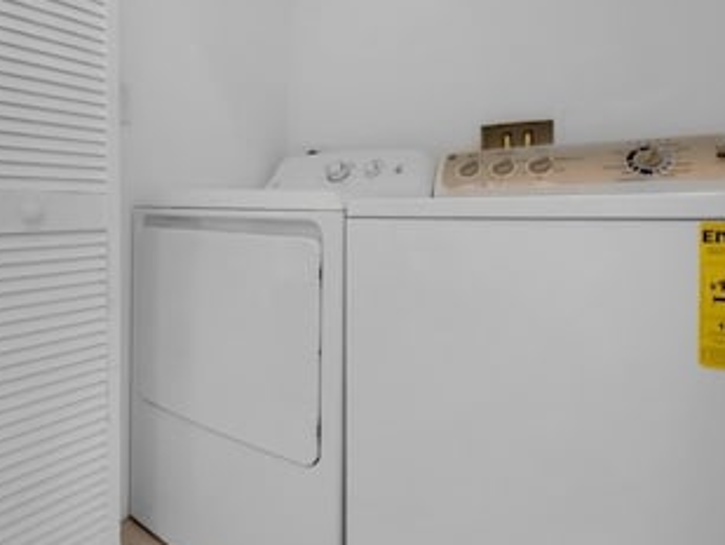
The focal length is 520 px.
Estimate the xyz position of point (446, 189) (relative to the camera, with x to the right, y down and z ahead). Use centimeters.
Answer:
(22, -25, 147)

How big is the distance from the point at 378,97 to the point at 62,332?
3.99ft

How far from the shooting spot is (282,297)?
1.15m

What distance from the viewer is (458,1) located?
61.7 inches

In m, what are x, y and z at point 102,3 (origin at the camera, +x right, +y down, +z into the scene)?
(-0.67, -0.68, 1.15)

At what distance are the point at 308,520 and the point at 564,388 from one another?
0.63 metres

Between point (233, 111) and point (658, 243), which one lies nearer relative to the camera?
point (658, 243)

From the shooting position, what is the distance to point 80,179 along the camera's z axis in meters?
1.18

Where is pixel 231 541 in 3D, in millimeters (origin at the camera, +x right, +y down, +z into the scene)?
(-338, 637, 1326)

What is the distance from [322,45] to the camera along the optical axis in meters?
1.83

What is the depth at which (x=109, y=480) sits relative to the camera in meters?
1.33

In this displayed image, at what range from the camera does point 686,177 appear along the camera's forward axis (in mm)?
1178

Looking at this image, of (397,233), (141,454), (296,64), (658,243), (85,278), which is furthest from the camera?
(296,64)

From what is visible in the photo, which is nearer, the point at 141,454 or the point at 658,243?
the point at 658,243

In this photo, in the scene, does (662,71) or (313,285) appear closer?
(313,285)

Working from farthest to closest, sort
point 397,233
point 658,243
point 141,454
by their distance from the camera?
1. point 141,454
2. point 397,233
3. point 658,243

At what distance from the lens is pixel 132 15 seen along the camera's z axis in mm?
1360

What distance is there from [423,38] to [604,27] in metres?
0.52

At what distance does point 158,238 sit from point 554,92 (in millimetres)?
1183

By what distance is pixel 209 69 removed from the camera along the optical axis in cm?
161

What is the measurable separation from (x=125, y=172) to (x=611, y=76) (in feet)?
4.48

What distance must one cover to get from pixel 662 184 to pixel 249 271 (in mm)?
927

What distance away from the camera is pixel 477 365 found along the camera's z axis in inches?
38.3
